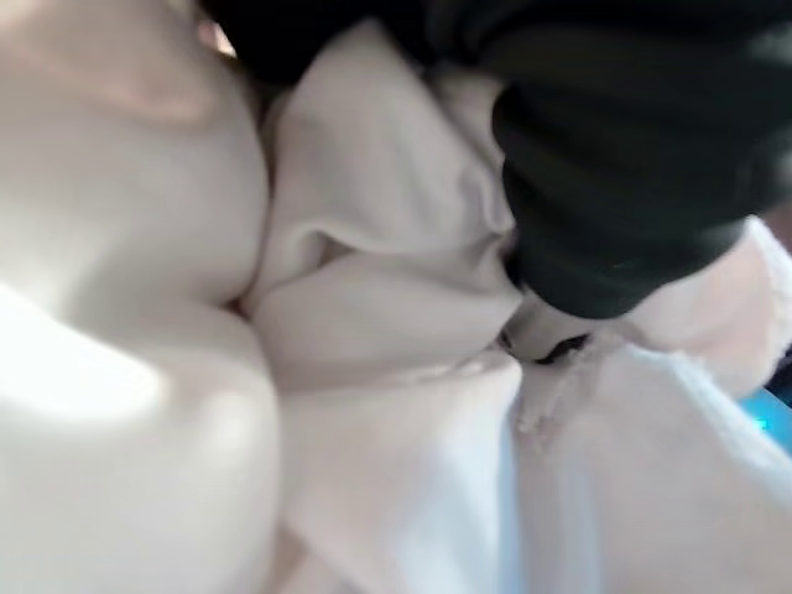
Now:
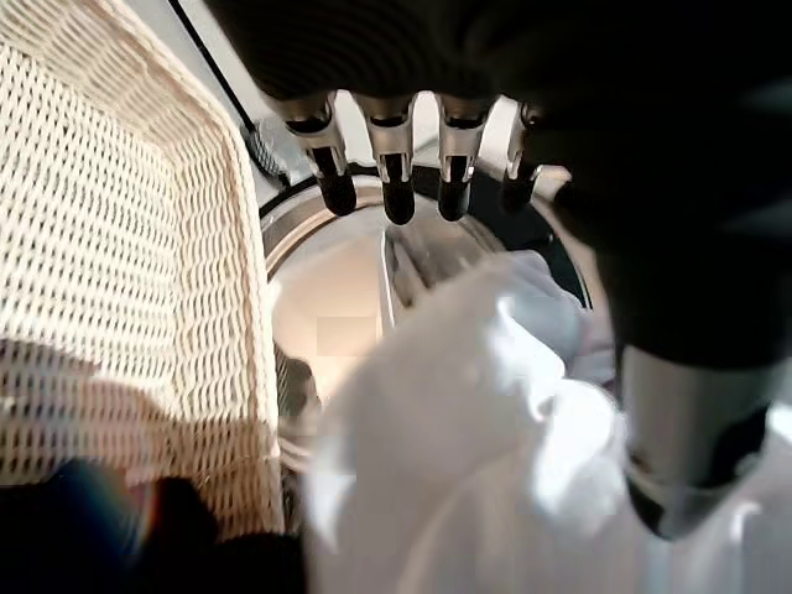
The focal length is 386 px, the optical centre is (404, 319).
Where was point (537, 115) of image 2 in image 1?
on the gripper
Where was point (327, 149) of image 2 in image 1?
moved
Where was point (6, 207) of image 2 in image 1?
out of view
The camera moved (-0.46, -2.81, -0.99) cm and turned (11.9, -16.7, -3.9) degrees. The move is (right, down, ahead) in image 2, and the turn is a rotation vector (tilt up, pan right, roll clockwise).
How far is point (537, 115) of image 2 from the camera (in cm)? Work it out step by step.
Match in image 1: it moves with the camera, so can't triangulate
Depth by eye ≈ 6.0 cm
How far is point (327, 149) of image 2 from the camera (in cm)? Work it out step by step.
Match in image 1: it moved, so can't triangulate
Depth by eye ≈ 13.7 cm
